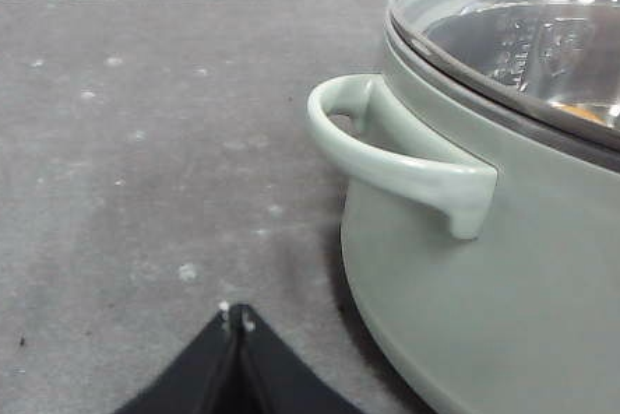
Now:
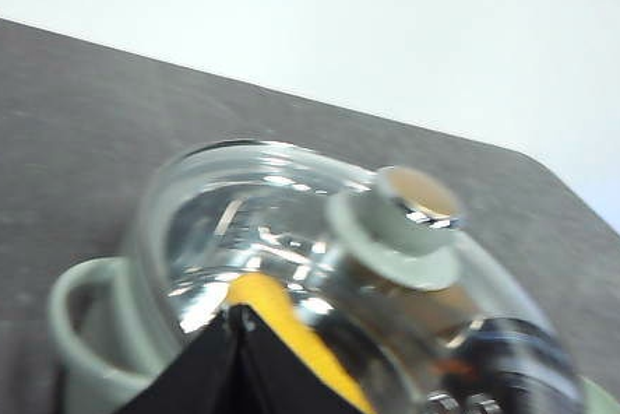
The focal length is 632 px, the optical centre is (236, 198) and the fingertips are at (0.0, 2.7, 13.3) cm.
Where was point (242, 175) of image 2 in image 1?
out of view
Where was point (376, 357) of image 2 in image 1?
out of view
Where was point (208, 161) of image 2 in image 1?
out of view
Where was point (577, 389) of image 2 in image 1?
out of view
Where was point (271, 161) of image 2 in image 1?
out of view
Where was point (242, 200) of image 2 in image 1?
[513, 28]
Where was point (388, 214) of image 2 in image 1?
out of view
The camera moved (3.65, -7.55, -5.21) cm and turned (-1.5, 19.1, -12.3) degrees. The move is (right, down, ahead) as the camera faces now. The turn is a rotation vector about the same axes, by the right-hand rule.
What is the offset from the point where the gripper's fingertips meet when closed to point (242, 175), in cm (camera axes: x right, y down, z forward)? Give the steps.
Match in image 1: out of view, so can't triangulate
Depth ≈ 38.1 cm
Right of the camera = (x - centre x) * depth / focal length = (242 - 236) * 38.1 / 632 = 0.4 cm
Down from the camera = (y - centre y) * depth / focal length = (175 - 198) * 38.1 / 632 = -1.4 cm
From the fingertips = (right, down, depth) - fingertips = (0.4, -1.4, 38.1) - (0.0, 2.7, 13.3) = (0.4, -4.1, 24.8) cm
Is that point where the fingertips would close? no
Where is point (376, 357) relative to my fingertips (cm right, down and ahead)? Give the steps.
Match in image 1: out of view, so can't triangulate
Depth ≈ 37.1 cm
Right of the camera = (x - centre x) * depth / focal length = (376 - 236) * 37.1 / 632 = 8.2 cm
Down from the camera = (y - centre y) * depth / focal length = (357 - 198) * 37.1 / 632 = 9.3 cm
From the fingertips = (right, down, depth) - fingertips = (8.2, 9.3, 37.1) - (0.0, 2.7, 13.3) = (8.2, 6.6, 23.8) cm
Is that point where the fingertips would close? no
